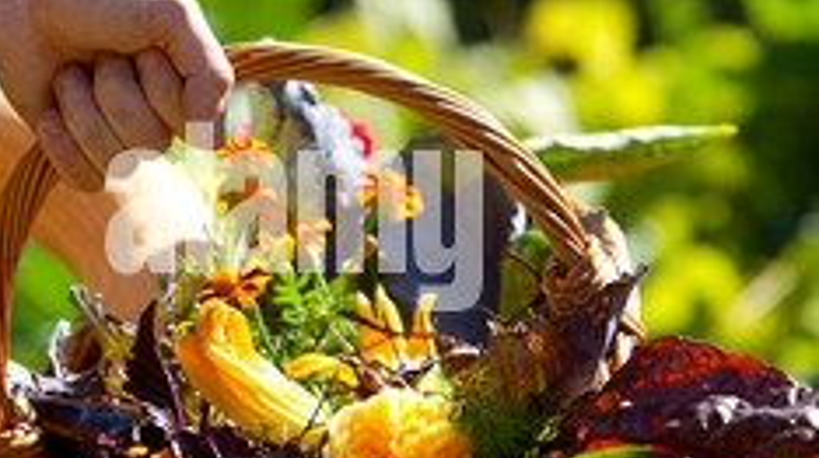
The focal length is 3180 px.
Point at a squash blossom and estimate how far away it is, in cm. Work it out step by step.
Location: (243, 379)
Opposite edges: (190, 323), (313, 445)
Size in pixels = √((313 - 190)² + (445 - 323)²) = 173 px
Real size ≈ 7.6 cm
Distance = focal length · real size / size in pixels = 3180 · 7.6 / 173 = 139.7 cm
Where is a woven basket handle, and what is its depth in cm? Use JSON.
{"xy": [267, 64], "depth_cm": 138.9}
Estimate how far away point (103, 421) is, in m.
1.402
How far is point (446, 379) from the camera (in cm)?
138.9
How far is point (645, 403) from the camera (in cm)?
133.0
